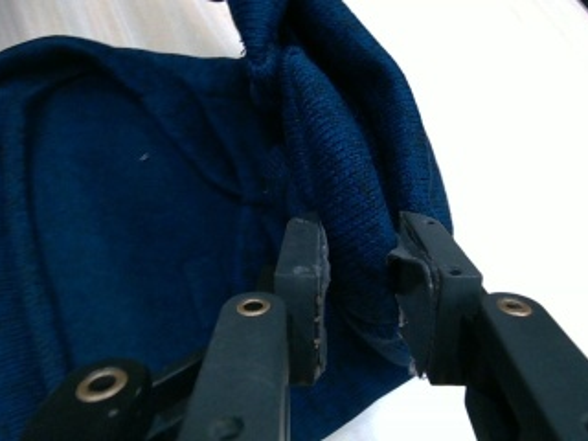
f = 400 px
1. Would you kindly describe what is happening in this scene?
A dark two-jawed gripper is holding a bunched fold of dark blue knit fabric. The rest of the fabric spreads out to the left, and a pale surface can be seen around it.
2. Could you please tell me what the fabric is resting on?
A pale, light-coloured surface.
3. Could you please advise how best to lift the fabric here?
Please keep a steady hold on the bunched fold and raise it slowly so that the knit doesn't snag or slip.
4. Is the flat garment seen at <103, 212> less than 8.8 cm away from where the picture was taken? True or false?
False
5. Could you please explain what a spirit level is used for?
A spirit level is used to check whether a surface is truly horizontal or vertical.
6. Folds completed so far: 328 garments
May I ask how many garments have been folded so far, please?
328 garments.
